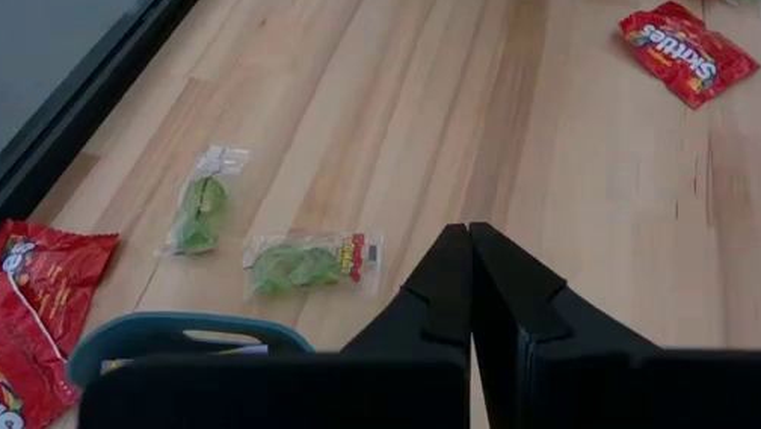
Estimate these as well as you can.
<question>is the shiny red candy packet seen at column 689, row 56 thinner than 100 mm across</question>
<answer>Yes.</answer>
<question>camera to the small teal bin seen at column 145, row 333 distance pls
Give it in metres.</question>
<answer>~0.193 m.</answer>
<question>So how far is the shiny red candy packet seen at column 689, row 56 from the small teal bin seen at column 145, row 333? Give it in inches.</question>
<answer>~13.8 in.</answer>
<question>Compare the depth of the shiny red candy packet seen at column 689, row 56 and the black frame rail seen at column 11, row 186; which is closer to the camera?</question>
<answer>The black frame rail.</answer>
